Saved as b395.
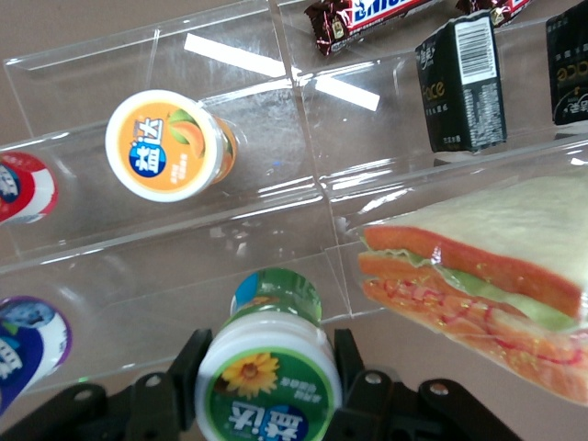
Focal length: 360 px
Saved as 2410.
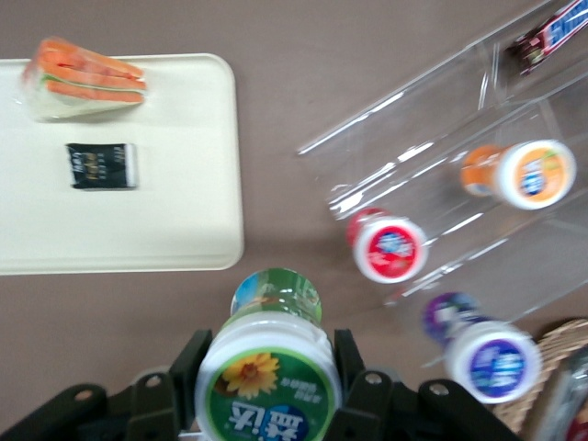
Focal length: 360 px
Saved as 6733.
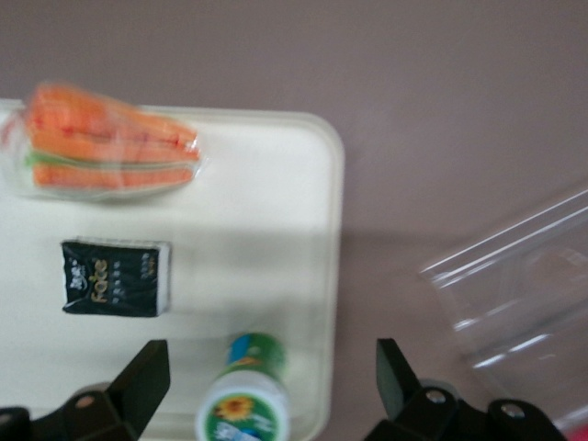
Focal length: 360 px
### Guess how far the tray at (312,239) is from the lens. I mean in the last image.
0.284m.

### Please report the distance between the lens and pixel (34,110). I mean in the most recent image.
0.178m.

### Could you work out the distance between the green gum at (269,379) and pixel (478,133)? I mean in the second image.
0.423m.

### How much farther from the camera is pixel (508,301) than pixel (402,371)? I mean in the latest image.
0.180m.

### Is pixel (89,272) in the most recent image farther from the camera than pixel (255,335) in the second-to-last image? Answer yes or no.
Yes.

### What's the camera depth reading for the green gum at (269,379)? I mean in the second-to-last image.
0.122m.

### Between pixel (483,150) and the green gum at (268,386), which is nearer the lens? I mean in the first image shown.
The green gum at (268,386).

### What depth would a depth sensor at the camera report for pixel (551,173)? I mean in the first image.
0.193m.

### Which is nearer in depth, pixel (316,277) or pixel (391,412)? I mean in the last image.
Pixel (391,412).

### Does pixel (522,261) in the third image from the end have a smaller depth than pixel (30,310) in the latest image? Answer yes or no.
Yes.

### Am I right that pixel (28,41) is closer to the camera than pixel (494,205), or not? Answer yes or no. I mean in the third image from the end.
No.

